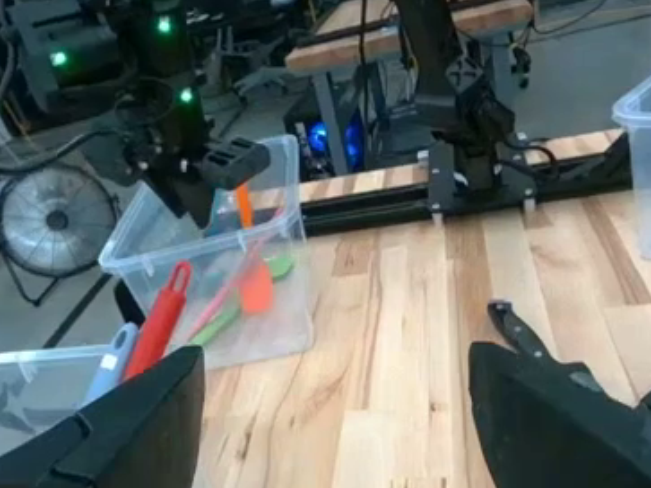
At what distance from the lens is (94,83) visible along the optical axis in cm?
41.7

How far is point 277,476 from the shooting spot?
0.443 meters

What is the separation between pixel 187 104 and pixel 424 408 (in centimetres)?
31.3

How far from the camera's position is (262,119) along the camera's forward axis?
13.376ft

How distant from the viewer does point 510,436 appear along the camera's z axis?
0.090m

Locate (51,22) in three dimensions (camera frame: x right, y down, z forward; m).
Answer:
(-0.192, -0.155, 0.400)

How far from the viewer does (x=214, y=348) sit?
22.50 inches

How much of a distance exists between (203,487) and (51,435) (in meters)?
0.425

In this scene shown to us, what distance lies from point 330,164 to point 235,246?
6.534ft

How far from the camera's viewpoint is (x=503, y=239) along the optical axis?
0.663 metres

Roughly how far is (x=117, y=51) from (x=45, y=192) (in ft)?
8.277

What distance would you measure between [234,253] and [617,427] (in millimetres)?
442

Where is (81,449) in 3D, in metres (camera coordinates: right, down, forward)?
(-0.028, 0.023, 0.063)

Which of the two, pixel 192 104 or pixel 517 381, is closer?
pixel 517 381

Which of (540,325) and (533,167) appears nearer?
(540,325)

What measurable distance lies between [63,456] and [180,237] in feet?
2.126

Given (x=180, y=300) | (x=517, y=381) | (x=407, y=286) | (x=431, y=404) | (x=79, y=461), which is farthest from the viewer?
(x=407, y=286)

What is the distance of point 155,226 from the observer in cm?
62.4

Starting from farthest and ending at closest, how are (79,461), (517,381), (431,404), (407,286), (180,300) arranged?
(407,286), (431,404), (180,300), (517,381), (79,461)

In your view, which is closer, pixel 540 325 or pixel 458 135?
pixel 540 325

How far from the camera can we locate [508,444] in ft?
0.298

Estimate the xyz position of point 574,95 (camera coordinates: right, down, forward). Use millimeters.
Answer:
(1241, -737, 3005)

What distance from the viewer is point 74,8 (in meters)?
0.408
